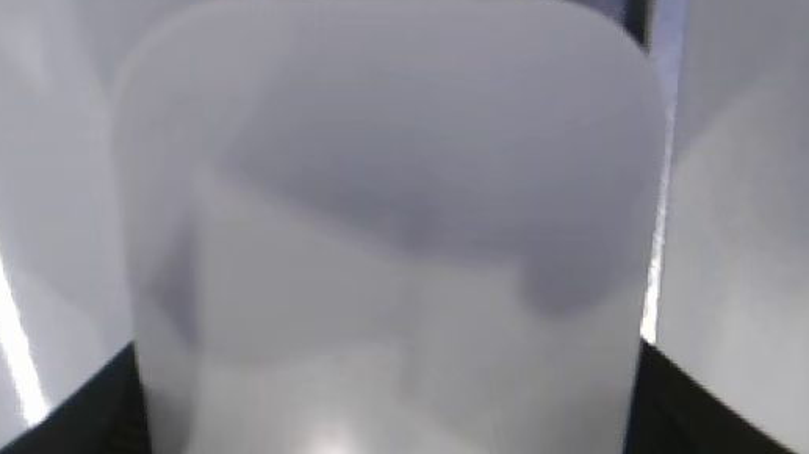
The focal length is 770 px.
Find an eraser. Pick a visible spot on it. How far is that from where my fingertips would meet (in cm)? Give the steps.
Where the fingertips would meet: at (385, 362), depth ~ 12.1 cm
Eraser: at (390, 307), depth ~ 9.5 cm
Forward = object depth - fingertip depth = 9.5 - 12.1 = -2.6 cm
Right of the fingertips ~ 0.1 cm
Down from the fingertips ~ -1.2 cm
Total distance = sqrt(forward**2 + right**2 + down**2) = sqrt((-2.6)**2 + 0.1**2 + (-1.2)**2) = 2.9 cm
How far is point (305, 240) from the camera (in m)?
0.09
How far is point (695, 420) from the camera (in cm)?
8.6
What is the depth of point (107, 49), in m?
0.11
